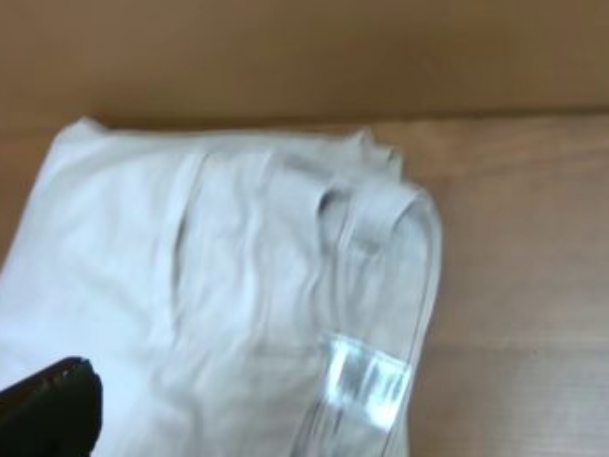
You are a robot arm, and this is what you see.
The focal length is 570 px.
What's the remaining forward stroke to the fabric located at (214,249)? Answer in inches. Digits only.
8.9

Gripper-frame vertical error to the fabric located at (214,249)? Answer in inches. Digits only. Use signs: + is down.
4.4

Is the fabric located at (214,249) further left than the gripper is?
Yep.

